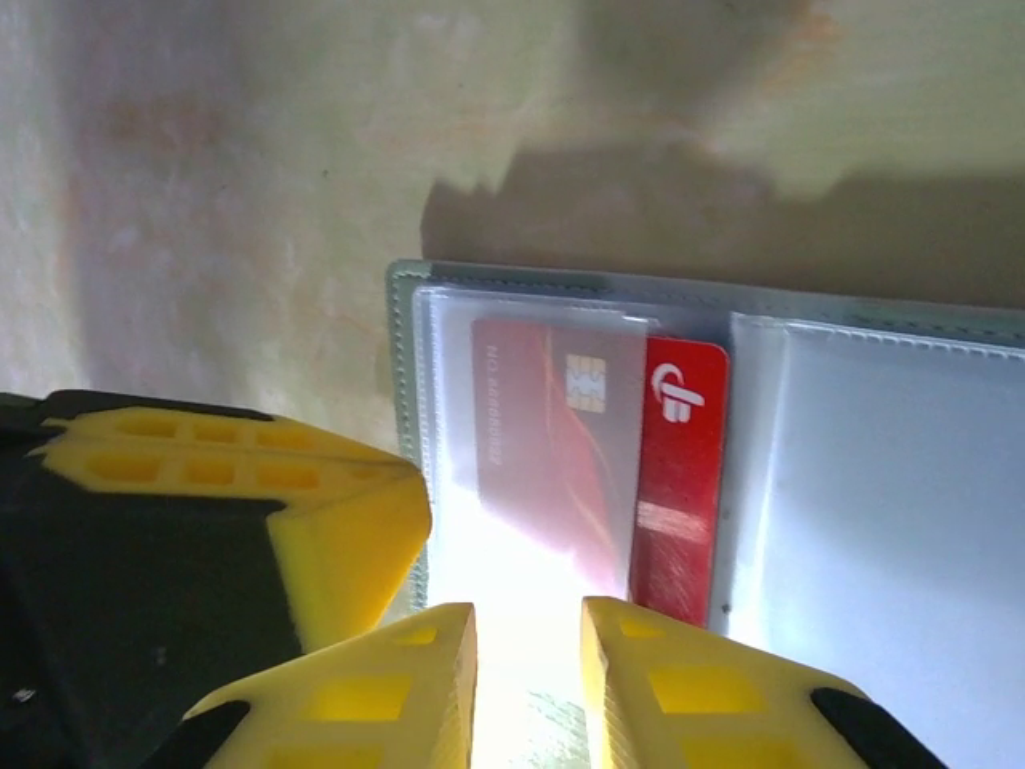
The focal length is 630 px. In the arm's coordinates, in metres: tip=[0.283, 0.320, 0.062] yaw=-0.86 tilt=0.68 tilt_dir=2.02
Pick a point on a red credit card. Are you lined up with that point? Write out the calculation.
Red credit card: pixel (684, 396)
Going straight down, the gripper lands at: (646, 528)
Offset right in the picture ≈ 0.007 m
Offset up in the picture ≈ 0.028 m
Picture right, in the arm's axes = (cos(yaw), sin(yaw)) = (cos(-0.86), sin(-0.86)) = (0.652, -0.758)
Picture up, in the arm's axes = (-sin(yaw), cos(yaw)) = (0.758, 0.652)
Move = offset right * picture right + offset up * picture up = 0.007 * (0.652, -0.758) + 0.028 * (0.758, 0.652) = (0.026, 0.013) m
New position = tip + move = (0.283, 0.320) + (0.026, 0.013) = (0.309, 0.333) m
Length of the move = sqrt(0.026^2 + 0.013^2) = 0.029 m
Lined up (within 0.02 m)? 0.029 >= 0.02, so no
